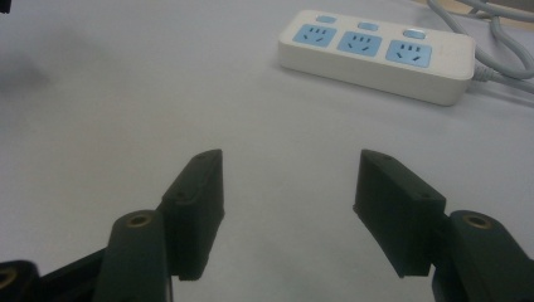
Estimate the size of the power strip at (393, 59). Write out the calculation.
Physical size ≈ 16.2 cm
Edges: (278, 40), (473, 73)
Size in pixels = √((473 − 278)² + (73 − 40)²) = 198 px
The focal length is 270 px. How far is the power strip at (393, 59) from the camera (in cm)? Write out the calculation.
Depth = focal length × physical size / size in pixels = 270 × 16.2 / 198 = 22.1 cm
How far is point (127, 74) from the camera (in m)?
0.288
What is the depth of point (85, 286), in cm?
6.1
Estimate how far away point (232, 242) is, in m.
0.172
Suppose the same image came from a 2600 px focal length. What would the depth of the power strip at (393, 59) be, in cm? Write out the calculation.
Depth = focal length × physical size / size in pixels = 2600 × 16.2 / 198 = 212.7 cm
